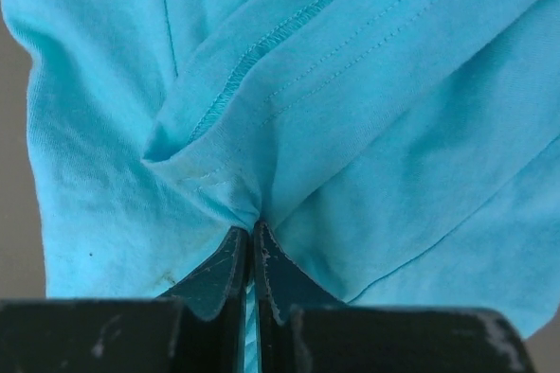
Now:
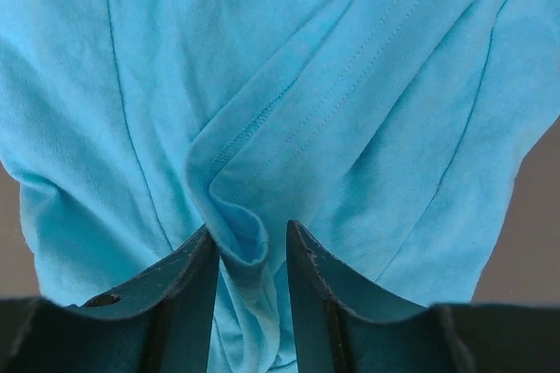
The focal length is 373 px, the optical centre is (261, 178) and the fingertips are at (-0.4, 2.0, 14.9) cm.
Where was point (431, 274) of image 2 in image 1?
[521, 235]
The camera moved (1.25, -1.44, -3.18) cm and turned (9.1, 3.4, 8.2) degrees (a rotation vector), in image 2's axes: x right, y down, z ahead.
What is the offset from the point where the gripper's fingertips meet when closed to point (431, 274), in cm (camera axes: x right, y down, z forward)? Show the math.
In image 1: (521, 235)
Lens distortion: small
Corrected for the turn = (521, 235) rotated by (-9.1, -3.4, -8.2) degrees = (506, 257)
Disparity in x = 506 - 431 = 75 px
Pixels from centre = 506 - 261 = 245 px
Depth = (focal length * move right - pixels from centre * move ahead) / disparity = (373 * 1.25 - 245 * (-3.18)) / 75 = (466.25 - (-779.1)) / 75 = 1245.35 / 75 = 16.6 cm
Right of the camera = (x - centre x) * depth / focal length = (431 - 261) * 16.6 / 373 = 7.6 cm
Down from the camera = (y - centre y) * depth / focal length = (274 - 178) * 16.6 / 373 = 4.3 cm
Offset = (right, down, depth) - fingertips = (7.6, 4.3, 16.6) - (-0.4, 2.0, 14.9) = (8.0, 2.3, 1.7) cm
Between the fingers? no
